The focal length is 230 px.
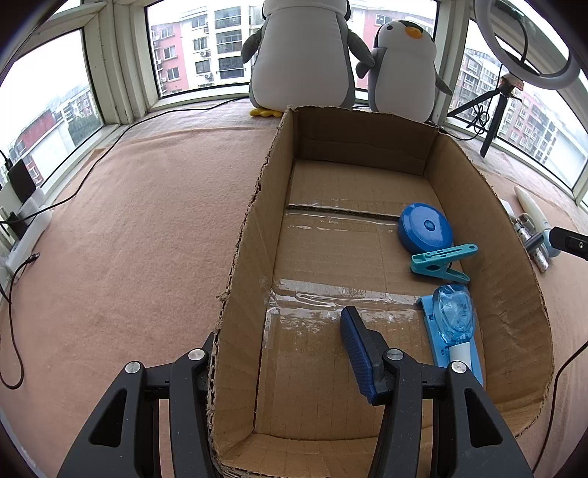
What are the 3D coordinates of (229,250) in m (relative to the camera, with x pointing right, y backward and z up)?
(-0.049, -0.164, 0.000)

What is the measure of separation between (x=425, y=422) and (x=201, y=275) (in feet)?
0.582

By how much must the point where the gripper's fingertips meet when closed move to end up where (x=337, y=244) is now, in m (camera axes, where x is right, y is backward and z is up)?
(0.031, -0.033, 0.039)

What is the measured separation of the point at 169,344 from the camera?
120 millimetres

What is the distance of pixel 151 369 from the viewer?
2.63 inches

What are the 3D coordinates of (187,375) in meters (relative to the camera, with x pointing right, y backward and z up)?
(-0.037, -0.063, -0.043)

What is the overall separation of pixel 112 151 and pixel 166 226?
300 millimetres

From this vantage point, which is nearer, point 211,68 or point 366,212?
point 366,212

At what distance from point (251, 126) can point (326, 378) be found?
12.97 inches

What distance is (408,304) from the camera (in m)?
0.135

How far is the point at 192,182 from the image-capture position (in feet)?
0.702

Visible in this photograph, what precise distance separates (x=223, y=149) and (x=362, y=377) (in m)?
0.277

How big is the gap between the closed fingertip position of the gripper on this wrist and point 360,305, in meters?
0.042

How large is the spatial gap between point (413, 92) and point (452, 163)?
0.213 m

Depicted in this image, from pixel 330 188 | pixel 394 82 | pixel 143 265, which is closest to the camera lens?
pixel 143 265

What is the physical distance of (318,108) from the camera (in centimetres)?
18.6

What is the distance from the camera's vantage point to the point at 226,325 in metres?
0.071

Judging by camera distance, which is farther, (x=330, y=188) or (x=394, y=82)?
(x=394, y=82)

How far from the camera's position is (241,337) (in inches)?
3.36

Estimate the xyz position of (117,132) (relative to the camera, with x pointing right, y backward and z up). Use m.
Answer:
(-0.408, -0.345, 0.269)

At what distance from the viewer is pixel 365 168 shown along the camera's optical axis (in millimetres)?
222

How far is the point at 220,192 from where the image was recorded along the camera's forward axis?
20.3 centimetres

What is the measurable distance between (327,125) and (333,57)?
0.579 ft

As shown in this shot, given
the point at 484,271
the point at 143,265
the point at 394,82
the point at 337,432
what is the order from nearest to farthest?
the point at 337,432
the point at 484,271
the point at 143,265
the point at 394,82

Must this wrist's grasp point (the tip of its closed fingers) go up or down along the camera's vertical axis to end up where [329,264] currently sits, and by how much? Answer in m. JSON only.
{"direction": "up", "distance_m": 0.025}

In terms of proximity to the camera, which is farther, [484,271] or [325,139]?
[325,139]

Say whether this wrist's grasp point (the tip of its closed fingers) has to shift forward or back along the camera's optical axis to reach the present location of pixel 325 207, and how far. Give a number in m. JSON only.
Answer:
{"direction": "forward", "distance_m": 0.053}
